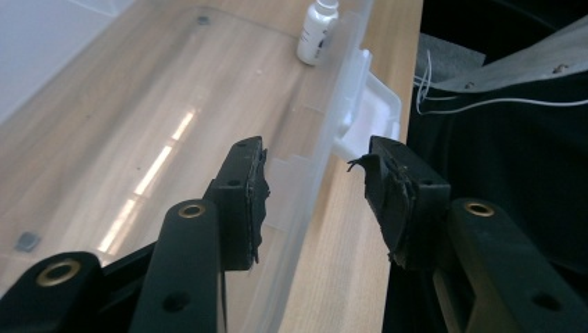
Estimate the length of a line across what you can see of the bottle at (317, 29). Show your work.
Actual size ≈ 2.2 cm
Endpoints: (304, 24), (326, 33)
Size in pixels = √((326 - 304)² + (33 - 24)²) = 24 px
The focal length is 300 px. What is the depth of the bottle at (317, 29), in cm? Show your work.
Depth = focal length × actual size / size in pixels = 300 × 2.2 / 24 = 27.5 cm
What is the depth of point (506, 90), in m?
0.300
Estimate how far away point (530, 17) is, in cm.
41.9
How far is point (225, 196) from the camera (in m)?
0.078
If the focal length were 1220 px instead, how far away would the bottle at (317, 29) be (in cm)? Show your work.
Depth = focal length × actual size / size in pixels = 1220 × 2.2 / 24 = 111.8 cm
